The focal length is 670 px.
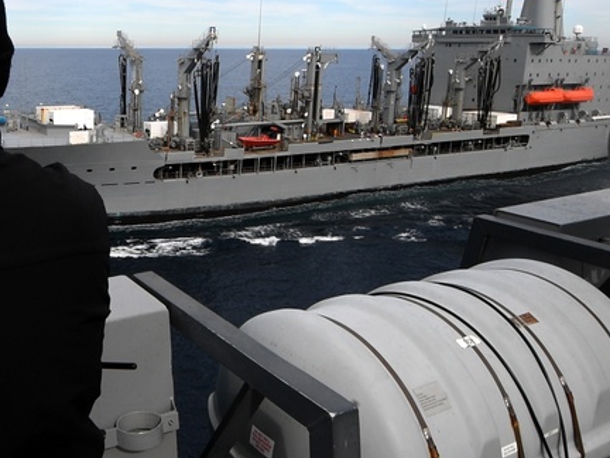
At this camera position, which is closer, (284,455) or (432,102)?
(284,455)

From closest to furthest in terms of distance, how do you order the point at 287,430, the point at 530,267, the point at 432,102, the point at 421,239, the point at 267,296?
the point at 287,430 → the point at 530,267 → the point at 267,296 → the point at 421,239 → the point at 432,102

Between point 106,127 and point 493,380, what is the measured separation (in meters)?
28.2

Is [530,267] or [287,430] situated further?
[530,267]

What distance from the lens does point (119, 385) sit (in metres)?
2.32

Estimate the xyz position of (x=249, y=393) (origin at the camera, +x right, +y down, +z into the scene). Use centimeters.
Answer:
(-22, 60, 256)

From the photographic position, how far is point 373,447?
263 centimetres

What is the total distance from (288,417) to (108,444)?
729mm

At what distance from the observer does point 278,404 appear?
2251 mm

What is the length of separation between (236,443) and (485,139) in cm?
3776

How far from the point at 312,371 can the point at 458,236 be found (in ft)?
85.2

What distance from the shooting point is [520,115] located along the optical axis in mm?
41552

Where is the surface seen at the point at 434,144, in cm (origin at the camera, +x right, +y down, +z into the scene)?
(636, -444, 3636)

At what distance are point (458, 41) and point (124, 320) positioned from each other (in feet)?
146

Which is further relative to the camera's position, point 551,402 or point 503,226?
point 503,226

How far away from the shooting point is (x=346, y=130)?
35.1 meters

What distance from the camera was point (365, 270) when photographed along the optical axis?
78.2 ft

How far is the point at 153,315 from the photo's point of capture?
2.33m

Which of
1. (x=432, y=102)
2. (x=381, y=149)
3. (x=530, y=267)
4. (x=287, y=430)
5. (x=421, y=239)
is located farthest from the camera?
(x=432, y=102)

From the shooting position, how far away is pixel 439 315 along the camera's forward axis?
321cm

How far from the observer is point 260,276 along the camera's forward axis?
886 inches

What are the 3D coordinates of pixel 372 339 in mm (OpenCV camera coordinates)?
(247, 438, 2878)

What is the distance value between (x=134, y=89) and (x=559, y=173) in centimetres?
2762
